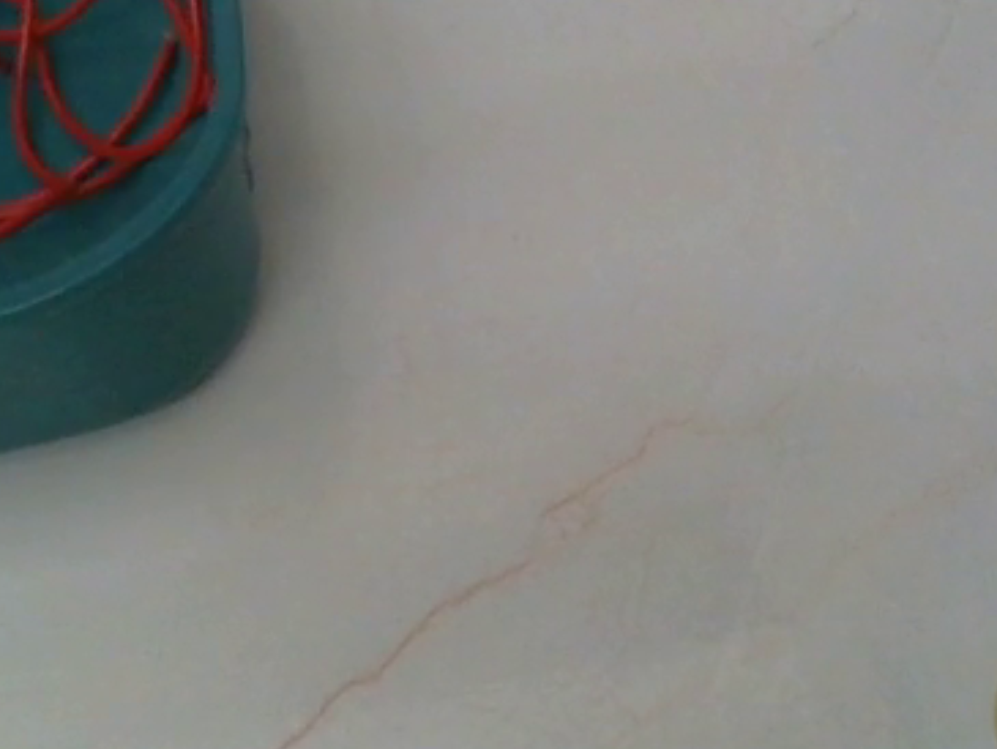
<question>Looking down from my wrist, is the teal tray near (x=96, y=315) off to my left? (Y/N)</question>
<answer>Y</answer>
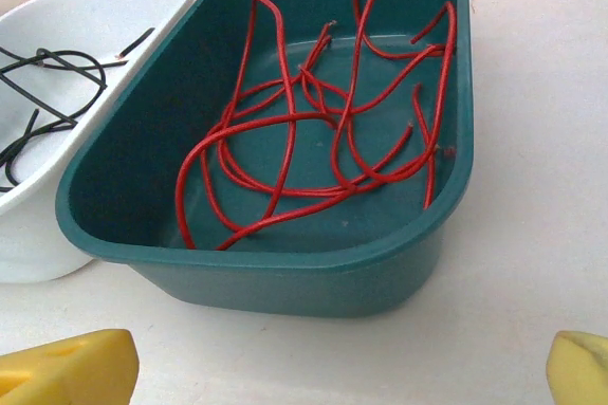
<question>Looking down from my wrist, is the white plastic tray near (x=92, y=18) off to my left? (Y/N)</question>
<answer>Y</answer>
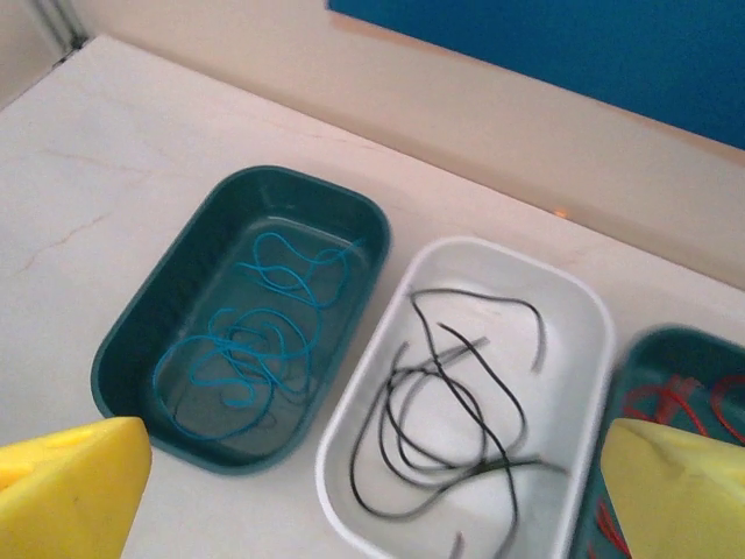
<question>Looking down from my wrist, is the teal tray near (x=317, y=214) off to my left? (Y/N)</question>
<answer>Y</answer>
